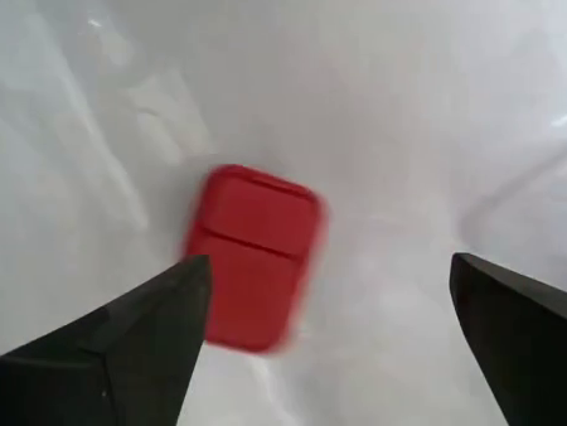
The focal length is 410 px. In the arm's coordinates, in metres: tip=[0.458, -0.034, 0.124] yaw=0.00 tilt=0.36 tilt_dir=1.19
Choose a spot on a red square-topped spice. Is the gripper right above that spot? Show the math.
Red square-topped spice: pixel (252, 256)
Going straight down, the gripper lands at: (308, 249)
Error right in the picture ≈ -0.021 m
Error up in the picture ≈ -0.002 m
Picture right, in the arm's axes = (cos(yaw), sin(yaw)) = (cos(0.00), sin(0.00)) = (1.000, 0.000)
Picture up, in the arm's axes = (-sin(yaw), cos(yaw)) = (0.000, 1.000)
Move = error right × picture right + error up × picture up = -0.021 × (1.000, 0.000) + (-0.002) × (0.000, 1.000) = (-0.021, -0.002) m
Target = tip + move = (0.458, -0.034) + (-0.021, -0.002) = (0.437, -0.036) m
Length of the move = √((-0.021)² + (-0.002)²) = 0.021 m
Lined up (within 0.02 m)? 0.021 ≥ 0.02, so no
